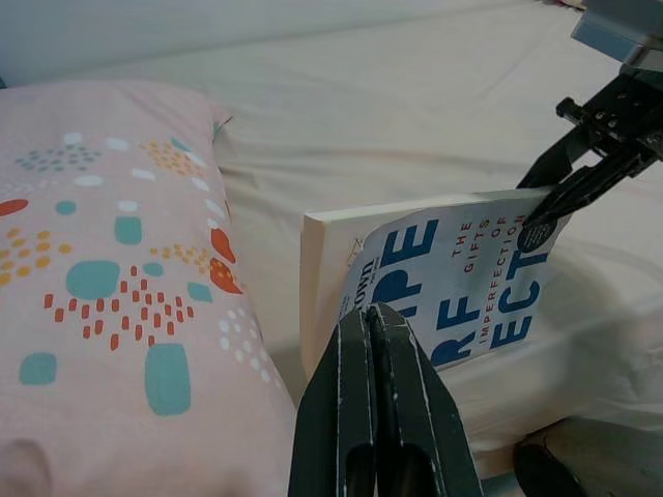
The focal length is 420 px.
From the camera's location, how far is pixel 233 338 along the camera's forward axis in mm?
254

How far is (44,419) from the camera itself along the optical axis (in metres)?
0.186

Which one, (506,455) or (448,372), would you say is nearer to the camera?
(448,372)

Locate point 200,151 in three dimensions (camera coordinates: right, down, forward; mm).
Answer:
(-143, -103, 450)

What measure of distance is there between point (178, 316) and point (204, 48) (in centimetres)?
80.9

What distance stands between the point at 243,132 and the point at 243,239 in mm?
236

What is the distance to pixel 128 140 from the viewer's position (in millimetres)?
387

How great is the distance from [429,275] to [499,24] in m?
0.884

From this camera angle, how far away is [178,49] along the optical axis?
875 mm

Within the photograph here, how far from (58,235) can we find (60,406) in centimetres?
11.4

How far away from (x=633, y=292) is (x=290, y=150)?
419mm

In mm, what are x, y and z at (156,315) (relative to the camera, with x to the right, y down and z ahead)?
(-101, 38, 239)

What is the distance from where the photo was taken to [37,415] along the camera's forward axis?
0.611 ft

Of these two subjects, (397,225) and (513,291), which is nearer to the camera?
(397,225)

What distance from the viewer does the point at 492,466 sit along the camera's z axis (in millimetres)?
415

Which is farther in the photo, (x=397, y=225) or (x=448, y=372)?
(x=448, y=372)

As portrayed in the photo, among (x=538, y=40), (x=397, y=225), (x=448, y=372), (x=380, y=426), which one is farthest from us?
(x=538, y=40)

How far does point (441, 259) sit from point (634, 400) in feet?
0.988

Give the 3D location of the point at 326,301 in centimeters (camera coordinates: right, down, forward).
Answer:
(-0.4, 2.9, 23.0)

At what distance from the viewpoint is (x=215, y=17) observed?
0.862 metres

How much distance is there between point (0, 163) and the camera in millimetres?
327

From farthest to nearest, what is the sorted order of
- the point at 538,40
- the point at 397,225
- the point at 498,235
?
the point at 538,40, the point at 498,235, the point at 397,225

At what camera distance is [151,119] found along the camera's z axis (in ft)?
1.472
